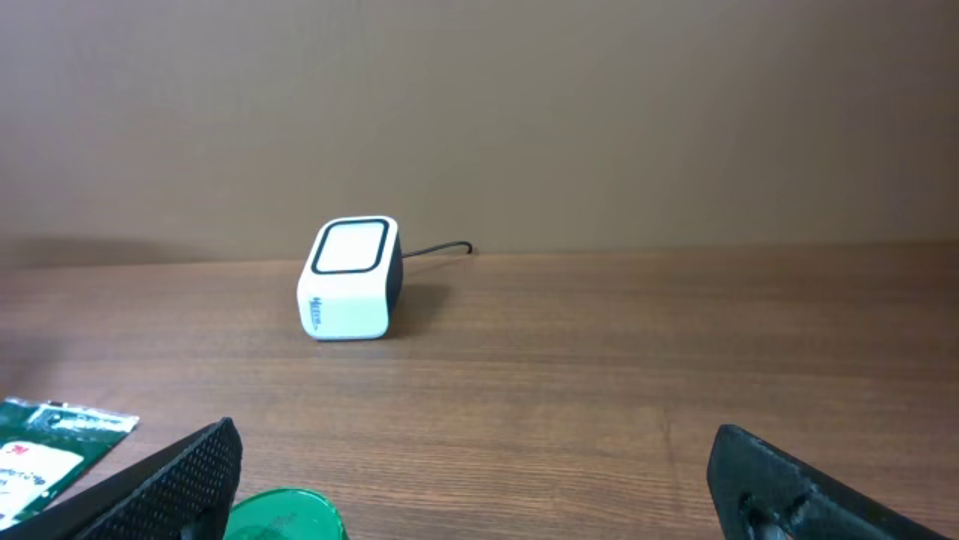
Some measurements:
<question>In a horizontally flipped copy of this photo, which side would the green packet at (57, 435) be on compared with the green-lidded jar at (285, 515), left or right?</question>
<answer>Right.</answer>
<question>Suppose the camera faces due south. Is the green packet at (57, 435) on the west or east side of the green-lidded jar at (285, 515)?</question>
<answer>East.</answer>
